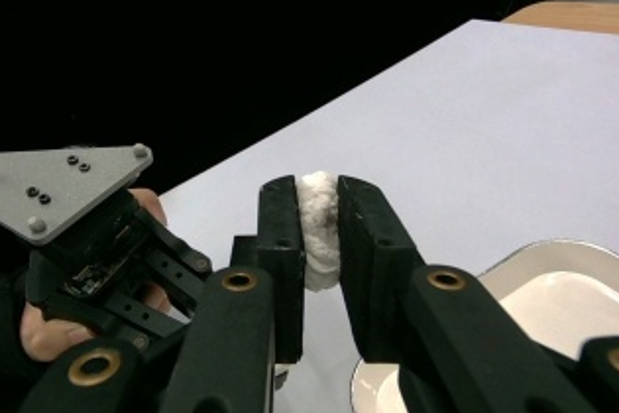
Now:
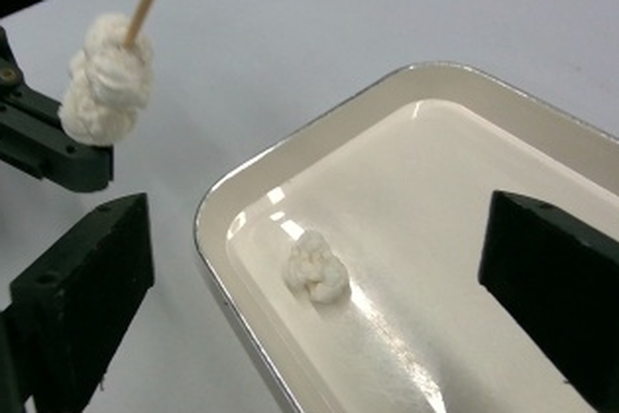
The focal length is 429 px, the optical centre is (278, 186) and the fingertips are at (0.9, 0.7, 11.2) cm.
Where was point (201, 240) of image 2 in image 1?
[356, 405]
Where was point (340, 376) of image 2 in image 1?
out of view
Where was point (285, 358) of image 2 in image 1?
out of view
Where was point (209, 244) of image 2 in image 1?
[362, 408]
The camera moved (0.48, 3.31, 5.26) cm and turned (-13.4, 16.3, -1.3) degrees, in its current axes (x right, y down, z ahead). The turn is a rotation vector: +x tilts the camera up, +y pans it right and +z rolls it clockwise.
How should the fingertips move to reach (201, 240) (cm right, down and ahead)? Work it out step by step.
In image 1: (356, 405)
Lens distortion: small
Without the rotation = (356, 405) rotated by (13.4, -16.3, 1.3) degrees = (228, 289)
Shift in y = 289 - 240 = 49 px
Pixels from centre = 289 - 186 = 103 px
Depth = (focal length * move down - pixels from centre * move ahead) / shift = (429 * 3.31 - 103 * 5.26) / 49 = (1419.99 - 541.78) / 49 = 878.21 / 49 = 17.9 cm
Right of the camera = (x - centre x) * depth / focal length = (201 - 278) * 17.9 / 429 = -3.2 cm
Down from the camera = (y - centre y) * depth / focal length = (240 - 186) * 17.9 / 429 = 2.3 cm
Offset = (right, down, depth) - fingertips = (-3.2, 2.3, 17.9) - (0.9, 0.7, 11.2) = (-4.1, 1.6, 6.7) cm
Between the fingers? no
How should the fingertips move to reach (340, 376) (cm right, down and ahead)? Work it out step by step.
In image 1: out of view, so can't triangulate
Estimated depth ≈ 14.2 cm
Right of the camera = (x - centre x) * depth / focal length = (340 - 278) * 14.2 / 429 = 2.1 cm
Down from the camera = (y - centre y) * depth / focal length = (376 - 186) * 14.2 / 429 = 6.3 cm
Offset = (right, down, depth) - fingertips = (2.1, 6.3, 14.2) - (0.9, 0.7, 11.2) = (1.2, 5.6, 3.0) cm
Between the fingers? no
